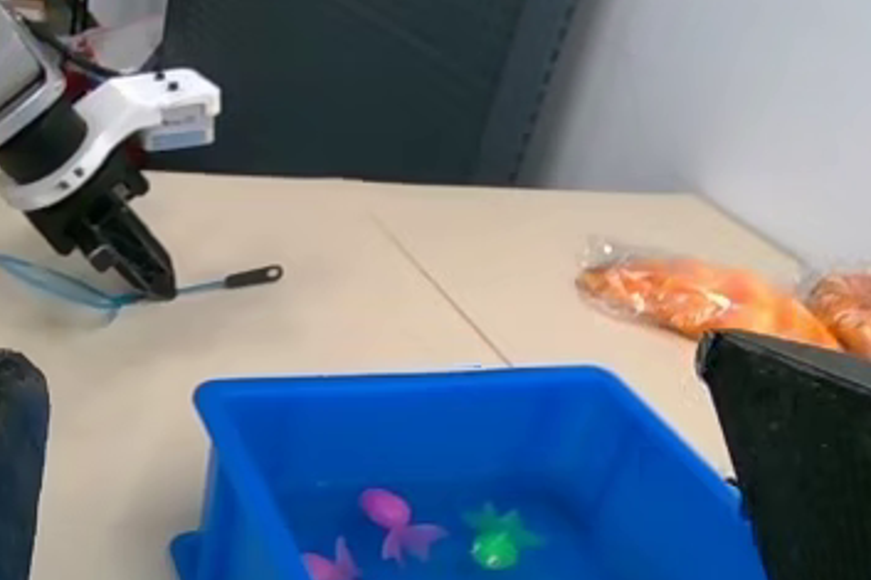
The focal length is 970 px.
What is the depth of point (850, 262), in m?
0.833
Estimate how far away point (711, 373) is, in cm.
10.0
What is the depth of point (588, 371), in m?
0.428
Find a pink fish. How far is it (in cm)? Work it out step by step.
Pixel: (386, 507)
Opposite edges: (361, 503), (427, 554)
Span in pixels = √((427 - 361)² + (554 - 503)²) = 83 px
True span ≈ 3.4 cm
Distance from the camera = focal length × true span / span in pixels = 970 × 3.4 / 83 = 39.7 cm
